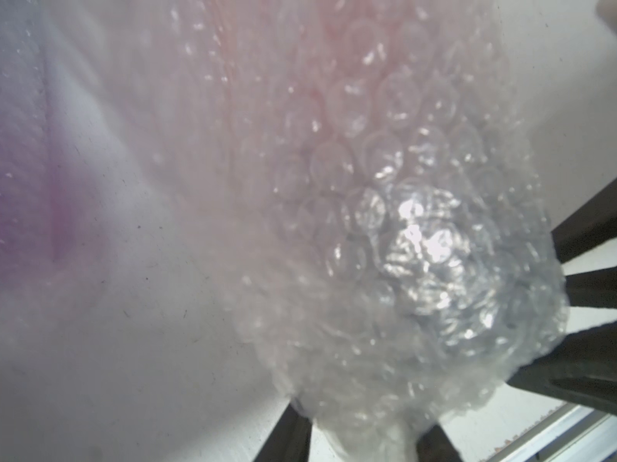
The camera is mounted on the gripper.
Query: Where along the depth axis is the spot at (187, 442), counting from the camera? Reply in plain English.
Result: Somewhere near 6.1 inches.
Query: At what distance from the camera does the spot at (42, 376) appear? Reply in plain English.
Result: Its depth is about 6.1 inches.
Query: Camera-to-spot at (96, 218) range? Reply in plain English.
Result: Maybe 6.3 inches.
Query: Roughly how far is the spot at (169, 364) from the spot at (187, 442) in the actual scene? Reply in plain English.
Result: It's about 1.7 inches.
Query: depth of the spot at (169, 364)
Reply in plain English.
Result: 6.1 inches or so.
